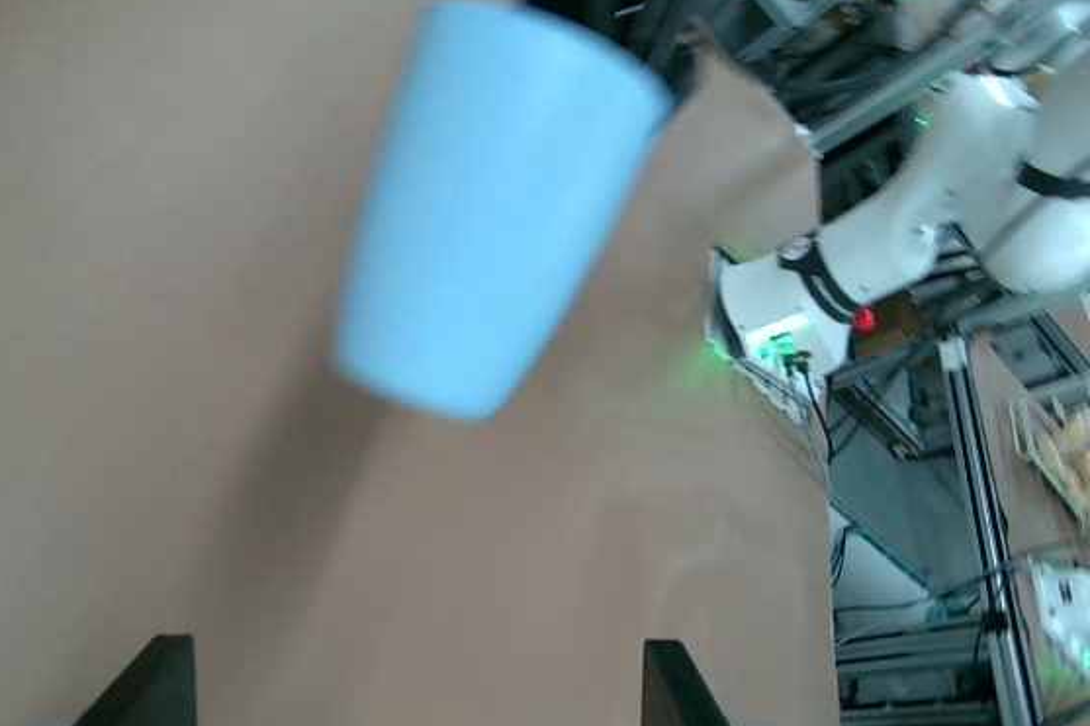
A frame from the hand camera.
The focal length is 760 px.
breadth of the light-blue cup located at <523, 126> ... 9.8 centimeters
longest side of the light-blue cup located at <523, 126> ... 15.9 centimeters
